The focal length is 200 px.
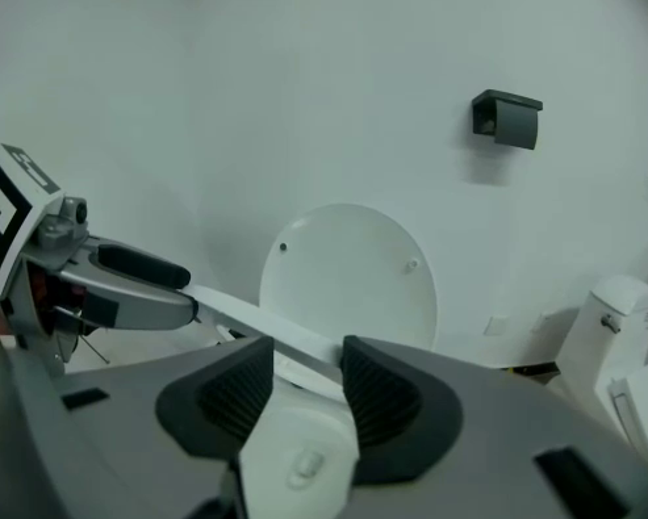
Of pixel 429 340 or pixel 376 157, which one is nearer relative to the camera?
pixel 429 340

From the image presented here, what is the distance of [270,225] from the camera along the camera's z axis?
70.2 centimetres

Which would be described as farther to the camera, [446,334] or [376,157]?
[446,334]

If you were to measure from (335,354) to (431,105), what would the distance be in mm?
639

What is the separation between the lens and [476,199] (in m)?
0.499

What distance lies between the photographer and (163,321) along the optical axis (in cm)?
10.3

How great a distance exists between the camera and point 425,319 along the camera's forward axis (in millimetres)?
319

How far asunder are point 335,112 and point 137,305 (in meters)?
0.628

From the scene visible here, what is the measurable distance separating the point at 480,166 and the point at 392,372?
65.3 cm

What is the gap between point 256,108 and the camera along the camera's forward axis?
0.525m

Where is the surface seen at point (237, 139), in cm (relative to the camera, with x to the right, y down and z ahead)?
(-30.5, -42.3, 58.8)

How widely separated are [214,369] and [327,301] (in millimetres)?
338

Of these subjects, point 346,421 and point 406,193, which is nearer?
point 346,421

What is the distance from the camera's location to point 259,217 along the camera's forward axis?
27.48 inches

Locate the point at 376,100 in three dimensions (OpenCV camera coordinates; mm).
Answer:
(158, -442, 452)

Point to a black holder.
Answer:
(505, 120)

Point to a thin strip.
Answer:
(262, 323)

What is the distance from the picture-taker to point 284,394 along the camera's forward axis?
15.64 inches

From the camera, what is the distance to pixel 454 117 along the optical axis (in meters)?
0.421
